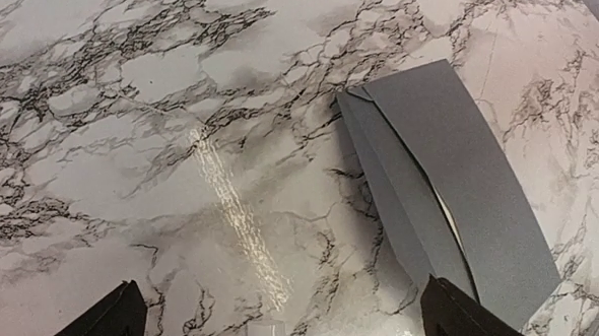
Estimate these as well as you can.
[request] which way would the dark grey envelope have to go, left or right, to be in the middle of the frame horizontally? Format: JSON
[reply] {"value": "left"}
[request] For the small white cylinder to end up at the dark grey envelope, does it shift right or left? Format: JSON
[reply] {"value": "right"}
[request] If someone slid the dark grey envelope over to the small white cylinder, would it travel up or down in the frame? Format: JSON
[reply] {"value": "down"}
